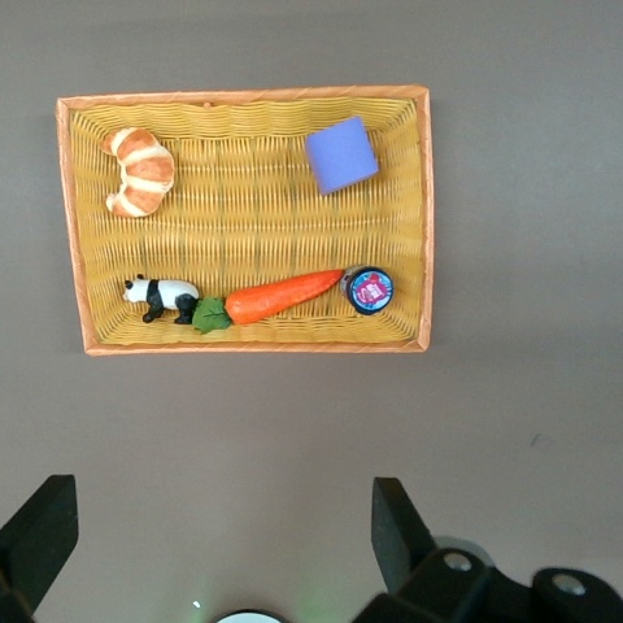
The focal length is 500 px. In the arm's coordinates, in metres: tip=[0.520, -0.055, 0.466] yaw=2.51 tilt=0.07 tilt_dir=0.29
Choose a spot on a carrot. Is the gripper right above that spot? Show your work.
Carrot: at (277, 299)
Going straight down, the gripper lands at: (264, 315)
Offset right in the picture ~ 0.015 m
Offset up in the picture ~ 0.018 m
Picture right, in the arm's axes = (cos(yaw), sin(yaw)) = (cos(2.51), sin(2.51)) = (-0.807, 0.590)
Picture up, in the arm's axes = (-sin(yaw), cos(yaw)) = (-0.590, -0.807)
Move = offset right * picture right + offset up * picture up = 0.015 * (-0.807, 0.590) + 0.018 * (-0.590, -0.807) = (-0.023, -0.006) m
Target = tip + move = (0.520, -0.055) + (-0.023, -0.006) = (0.497, -0.061) m
Distance to move = sqrt((-0.023)**2 + (-0.006)**2) = 0.024 m
Lined up (within 0.02 m)? 0.024 >= 0.02, so no
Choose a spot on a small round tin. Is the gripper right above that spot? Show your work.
Small round tin: at (369, 290)
Going straight down, the gripper lands at: (264, 315)
Offset right in the picture ~ 0.112 m
Offset up in the picture ~ 0.035 m
Picture right, in the arm's axes = (cos(yaw), sin(yaw)) = (cos(2.51), sin(2.51)) = (-0.807, 0.590)
Picture up, in the arm's axes = (-sin(yaw), cos(yaw)) = (-0.590, -0.807)
Move = offset right * picture right + offset up * picture up = 0.112 * (-0.807, 0.590) + 0.035 * (-0.590, -0.807) = (-0.111, 0.038) m
Target = tip + move = (0.520, -0.055) + (-0.111, 0.038) = (0.409, -0.017) m
Distance to move = sqrt((-0.111)**2 + 0.038**2) = 0.117 m
Lined up (within 0.02 m)? 0.117 >= 0.02, so no
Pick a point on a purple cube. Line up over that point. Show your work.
Purple cube: at (342, 155)
Going straight down, the gripper lands at: (264, 315)
Offset right in the picture ~ 0.084 m
Offset up in the picture ~ 0.174 m
Picture right, in the arm's axes = (cos(yaw), sin(yaw)) = (cos(2.51), sin(2.51)) = (-0.807, 0.590)
Picture up, in the arm's axes = (-sin(yaw), cos(yaw)) = (-0.590, -0.807)
Move = offset right * picture right + offset up * picture up = 0.084 * (-0.807, 0.590) + 0.174 * (-0.590, -0.807) = (-0.170, -0.091) m
Target = tip + move = (0.520, -0.055) + (-0.170, -0.091) = (0.350, -0.146) m
Distance to move = sqrt((-0.170)**2 + (-0.091)**2) = 0.193 m
Lined up before the move (within 0.02 m)? 0.193 >= 0.02, so no
